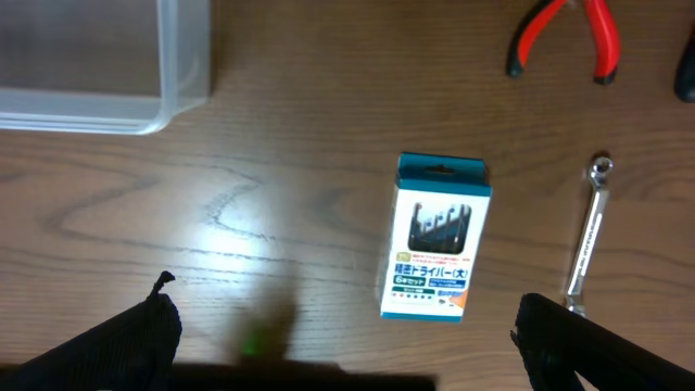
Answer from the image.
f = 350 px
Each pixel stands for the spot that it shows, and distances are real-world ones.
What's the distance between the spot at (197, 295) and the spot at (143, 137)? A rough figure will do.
Roughly 151 millimeters
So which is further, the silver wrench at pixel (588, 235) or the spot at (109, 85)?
The silver wrench at pixel (588, 235)
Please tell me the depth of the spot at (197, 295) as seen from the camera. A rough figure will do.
Roughly 331 millimeters
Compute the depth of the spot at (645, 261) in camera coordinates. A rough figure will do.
Roughly 333 millimeters
